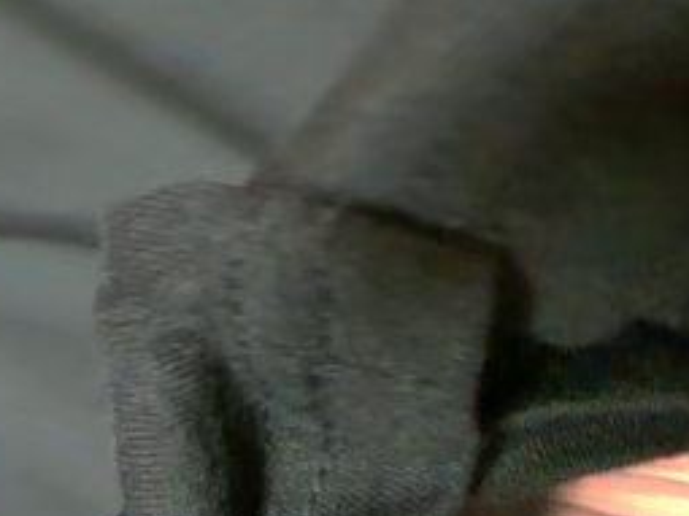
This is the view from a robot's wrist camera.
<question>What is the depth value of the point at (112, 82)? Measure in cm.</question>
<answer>About 22.6 centimetres from the camera.</answer>
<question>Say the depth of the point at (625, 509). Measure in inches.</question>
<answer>Somewhere near 7.9 inches.</answer>
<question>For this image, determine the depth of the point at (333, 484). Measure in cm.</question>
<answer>Approximately 9.0 centimetres.</answer>
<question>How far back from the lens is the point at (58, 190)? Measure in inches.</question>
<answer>I'd say 9.2 inches.</answer>
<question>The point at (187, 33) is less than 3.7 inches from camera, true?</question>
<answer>nope</answer>
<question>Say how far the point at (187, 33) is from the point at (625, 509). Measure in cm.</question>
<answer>They're about 15.2 centimetres apart.</answer>
